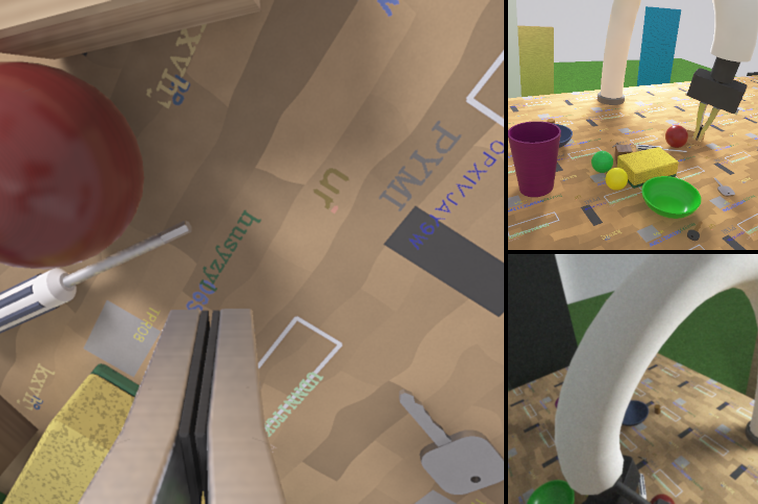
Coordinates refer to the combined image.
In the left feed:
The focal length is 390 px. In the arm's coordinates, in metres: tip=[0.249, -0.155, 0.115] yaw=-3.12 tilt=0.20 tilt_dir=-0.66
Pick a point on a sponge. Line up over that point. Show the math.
Sponge: at (76, 441)
Going straight down, the gripper lands at: (250, 255)
Offset right in the image ≈ -0.058 m
Offset up in the image ≈ -0.061 m
Image right, in the arm's axes = (cos(yaw), sin(yaw)) = (cos(-3.12), sin(-3.12)) = (-1.000, -0.022)
Image up, in the arm's axes = (-sin(yaw), cos(yaw)) = (0.022, -1.000)
Move = offset right · image right + offset up · image up = -0.058 · (-1.000, -0.022) + (-0.061) · (0.022, -1.000) = (0.057, 0.062) m
Goal = tip + move = (0.249, -0.155) + (0.057, 0.062) = (0.306, -0.093) m
Length of the move = √(0.057² + 0.062²) = 0.084 m
Lined up to begin with (within 0.02 m)? 0.084 ≥ 0.02, so no
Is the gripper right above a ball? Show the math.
Ball: at (27, 165)
Going straight down, the gripper lands at: (250, 255)
Offset right in the image ≈ -0.039 m
Offset up in the image ≈ 0.040 m
Image right, in the arm's axes = (cos(yaw), sin(yaw)) = (cos(-3.12), sin(-3.12)) = (-1.000, -0.022)
Image up, in the arm's axes = (-sin(yaw), cos(yaw)) = (0.022, -1.000)
Move = offset right · image right + offset up · image up = -0.039 · (-1.000, -0.022) + 0.040 · (0.022, -1.000) = (0.040, -0.039) m
Goal = tip + move = (0.249, -0.155) + (0.040, -0.039) = (0.289, -0.194) m
Length of the move = √(0.040² + (-0.039)²) = 0.056 m
Lined up (within 0.02 m)? 0.056 ≥ 0.02, so no
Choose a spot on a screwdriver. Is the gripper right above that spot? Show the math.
Screwdriver: at (42, 292)
Going straight down, the gripper lands at: (250, 255)
Offset right in the image ≈ -0.075 m
Offset up in the image ≈ -0.013 m
Image right, in the arm's axes = (cos(yaw), sin(yaw)) = (cos(-3.12), sin(-3.12)) = (-1.000, -0.022)
Image up, in the arm's axes = (-sin(yaw), cos(yaw)) = (0.022, -1.000)
Move = offset right · image right + offset up · image up = -0.075 · (-1.000, -0.022) + (-0.013) · (0.022, -1.000) = (0.075, 0.015) m
Goal = tip + move = (0.249, -0.155) + (0.075, 0.015) = (0.324, -0.140) m
Length of the move = √(0.075² + 0.015²) = 0.076 m
Lined up (within 0.02 m)? 0.076 ≥ 0.02, so no
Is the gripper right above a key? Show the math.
Key: at (455, 453)
Going straight down, the gripper lands at: (250, 255)
Offset right in the image ≈ 0.081 m
Offset up in the image ≈ -0.081 m
Image right, in the arm's axes = (cos(yaw), sin(yaw)) = (cos(-3.12), sin(-3.12)) = (-1.000, -0.022)
Image up, in the arm's axes = (-sin(yaw), cos(yaw)) = (0.022, -1.000)
Move = offset right · image right + offset up · image up = 0.081 · (-1.000, -0.022) + (-0.081) · (0.022, -1.000) = (-0.083, 0.079) m
Goal = tip + move = (0.249, -0.155) + (-0.083, 0.079) = (0.166, -0.076) m
Length of the move = √((-0.083)² + 0.079²) = 0.115 m
Lined up (within 0.02 m)? 0.115 ≥ 0.02, so no
